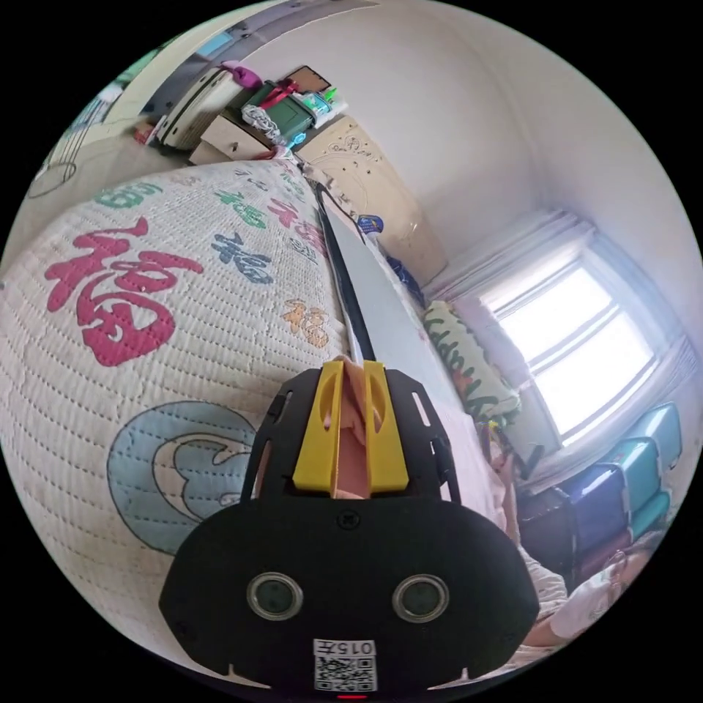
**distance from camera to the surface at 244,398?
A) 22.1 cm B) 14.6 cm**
B) 14.6 cm

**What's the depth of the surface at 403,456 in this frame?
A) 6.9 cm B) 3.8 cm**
A) 6.9 cm

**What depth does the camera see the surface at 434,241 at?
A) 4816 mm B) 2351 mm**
B) 2351 mm

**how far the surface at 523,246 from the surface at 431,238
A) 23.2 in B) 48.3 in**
B) 48.3 in

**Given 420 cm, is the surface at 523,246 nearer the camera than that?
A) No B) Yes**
B) Yes

